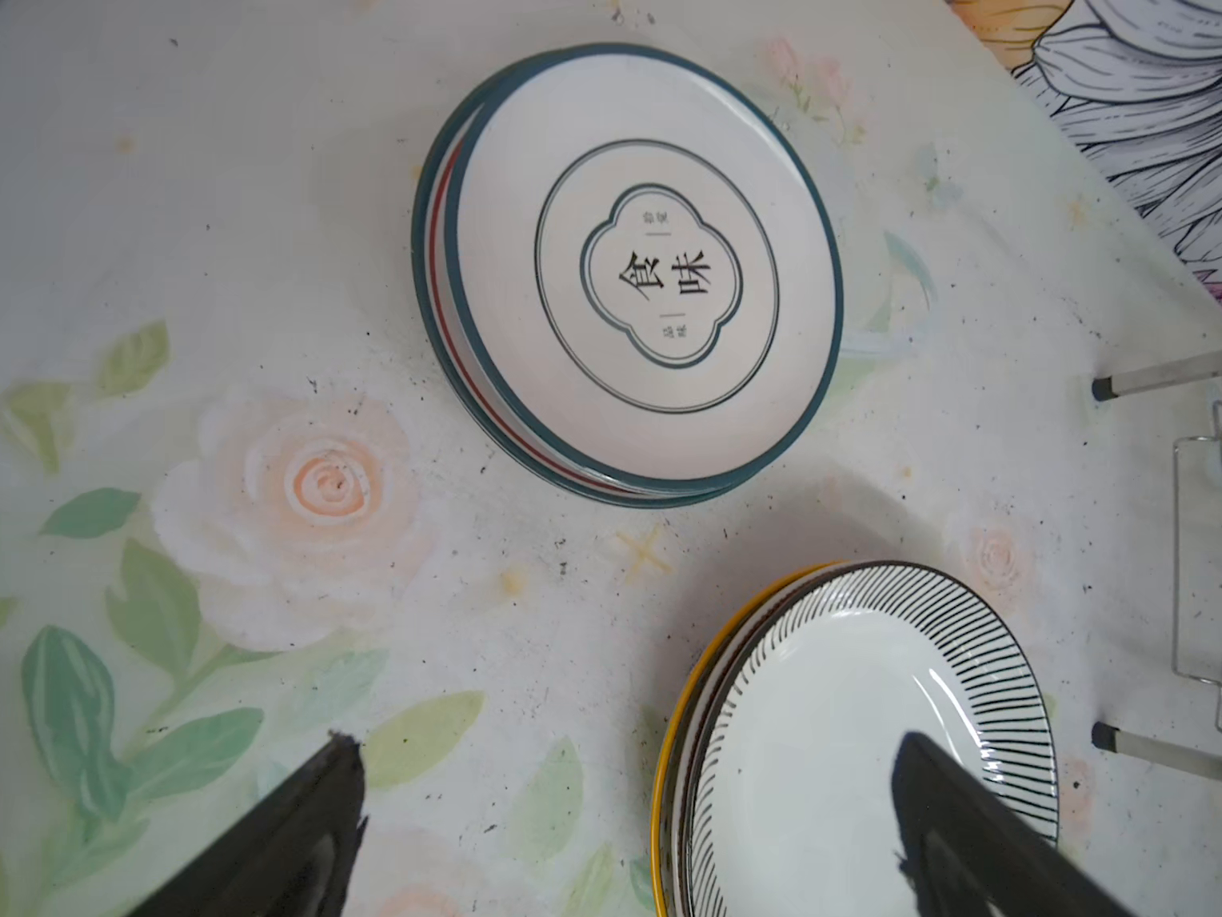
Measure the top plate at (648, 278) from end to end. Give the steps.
Actual span ≈ 17.8 cm
Opposite edges: (603, 45), (684, 488)
Span in the image = √((684 - 603)² + (488 - 45)²) = 450 px
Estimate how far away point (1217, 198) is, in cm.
42.0
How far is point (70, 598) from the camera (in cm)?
18.7
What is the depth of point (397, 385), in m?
0.231
